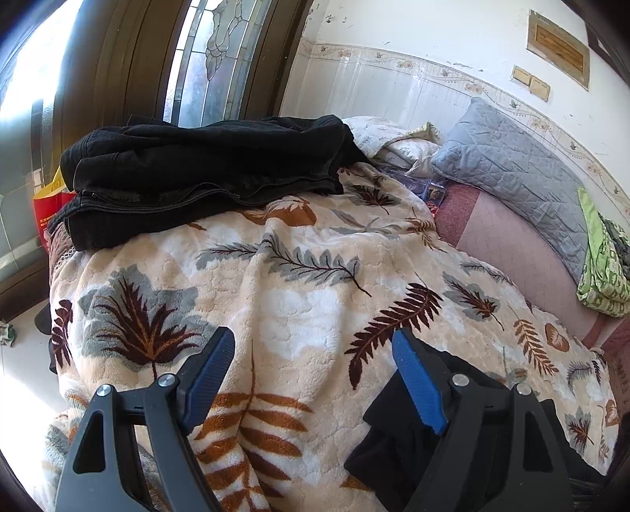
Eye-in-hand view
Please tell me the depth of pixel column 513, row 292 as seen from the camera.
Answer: About 45.0 centimetres
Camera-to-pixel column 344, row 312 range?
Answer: About 24.9 centimetres
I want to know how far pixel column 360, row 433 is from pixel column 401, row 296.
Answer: About 19.8 centimetres
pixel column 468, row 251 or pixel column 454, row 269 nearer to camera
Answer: Pixel column 454, row 269
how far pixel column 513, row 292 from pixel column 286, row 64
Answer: About 125.7 centimetres
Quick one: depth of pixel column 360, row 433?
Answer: About 15.1 centimetres
